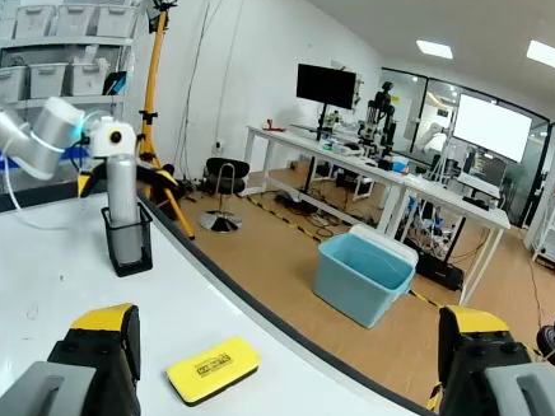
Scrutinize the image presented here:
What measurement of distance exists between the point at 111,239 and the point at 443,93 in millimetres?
6008

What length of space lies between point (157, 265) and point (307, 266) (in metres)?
1.540

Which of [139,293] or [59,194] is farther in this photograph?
[59,194]

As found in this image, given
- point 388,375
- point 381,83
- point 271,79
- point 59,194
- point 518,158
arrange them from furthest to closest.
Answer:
point 381,83, point 271,79, point 518,158, point 388,375, point 59,194

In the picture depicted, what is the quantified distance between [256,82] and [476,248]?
349.4 cm

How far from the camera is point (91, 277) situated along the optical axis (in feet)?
1.198

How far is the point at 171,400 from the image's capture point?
0.753 feet

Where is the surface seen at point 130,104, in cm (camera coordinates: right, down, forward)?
(-139.3, -94.3, 211.3)

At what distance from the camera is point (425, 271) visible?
6.325 ft

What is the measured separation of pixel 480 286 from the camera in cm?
183.9

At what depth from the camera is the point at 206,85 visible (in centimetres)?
259.4

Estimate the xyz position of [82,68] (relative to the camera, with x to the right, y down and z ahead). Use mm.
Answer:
(-1308, -893, 1238)

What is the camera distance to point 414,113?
4958mm

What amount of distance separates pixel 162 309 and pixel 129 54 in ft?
6.489

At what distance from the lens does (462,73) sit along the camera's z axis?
400.0 centimetres

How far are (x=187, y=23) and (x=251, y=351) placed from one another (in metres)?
2.846

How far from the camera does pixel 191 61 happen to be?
2.349 meters

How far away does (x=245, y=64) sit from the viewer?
281.8cm

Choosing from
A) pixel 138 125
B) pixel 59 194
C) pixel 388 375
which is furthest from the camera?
pixel 138 125

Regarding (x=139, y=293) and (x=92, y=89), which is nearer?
(x=139, y=293)

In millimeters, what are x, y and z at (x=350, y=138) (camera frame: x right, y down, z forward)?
(926, -885, 3235)

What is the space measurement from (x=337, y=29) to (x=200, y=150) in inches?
122.04

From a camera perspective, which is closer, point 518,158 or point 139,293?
point 139,293
